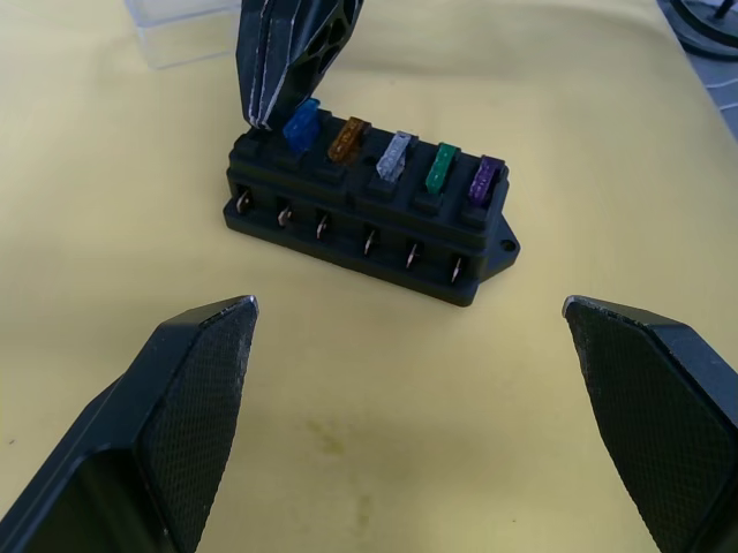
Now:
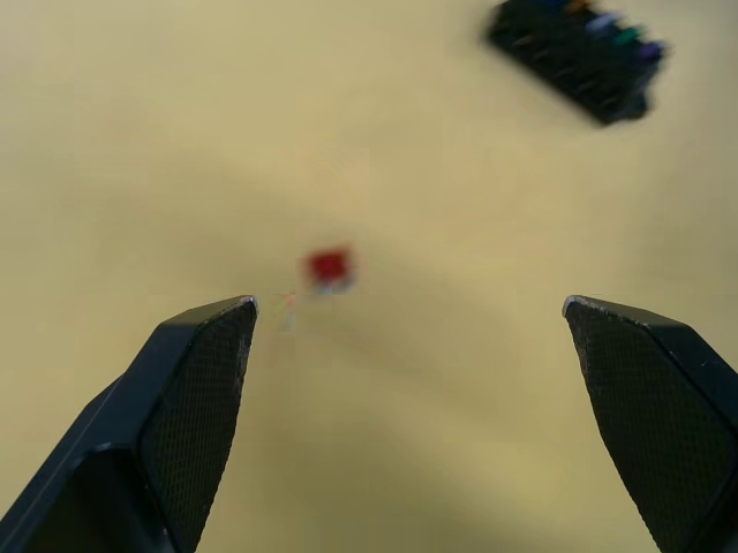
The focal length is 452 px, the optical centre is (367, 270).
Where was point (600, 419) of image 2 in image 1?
on the gripper
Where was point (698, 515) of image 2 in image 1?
on the gripper
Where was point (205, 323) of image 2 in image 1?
on the gripper
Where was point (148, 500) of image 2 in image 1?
on the gripper
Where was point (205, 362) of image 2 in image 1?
on the gripper
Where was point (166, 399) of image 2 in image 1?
on the gripper
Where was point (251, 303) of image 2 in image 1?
on the gripper
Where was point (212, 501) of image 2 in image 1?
on the gripper
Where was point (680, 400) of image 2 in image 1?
on the gripper
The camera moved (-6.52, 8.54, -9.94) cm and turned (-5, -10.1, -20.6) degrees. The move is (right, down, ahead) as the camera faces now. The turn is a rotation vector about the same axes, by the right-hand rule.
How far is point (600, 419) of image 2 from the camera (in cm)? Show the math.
Match in image 1: it moves with the camera, so can't triangulate
Depth ≈ 8.9 cm
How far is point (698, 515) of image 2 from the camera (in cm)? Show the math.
Match in image 1: it moves with the camera, so can't triangulate
Depth ≈ 6.2 cm
